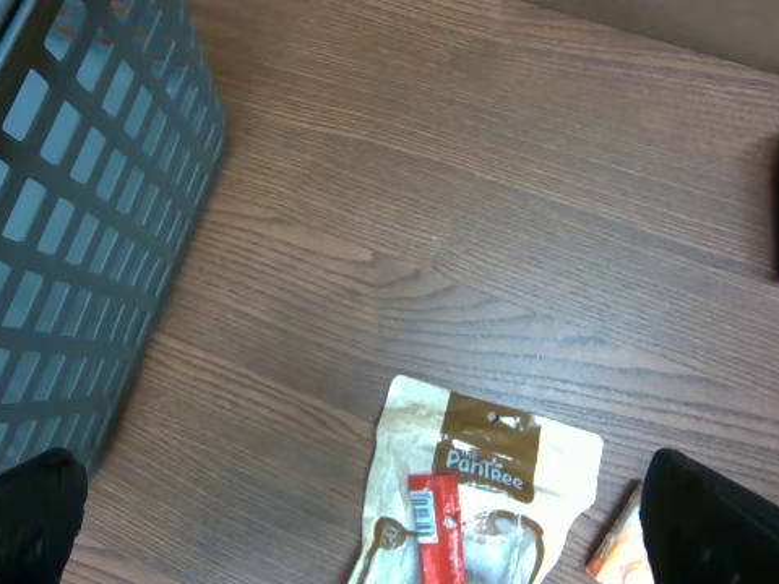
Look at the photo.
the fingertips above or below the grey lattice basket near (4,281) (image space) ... below
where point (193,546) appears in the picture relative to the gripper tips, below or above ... below
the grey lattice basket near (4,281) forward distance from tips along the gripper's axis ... 125 mm
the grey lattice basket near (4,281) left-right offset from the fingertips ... 144 mm to the left
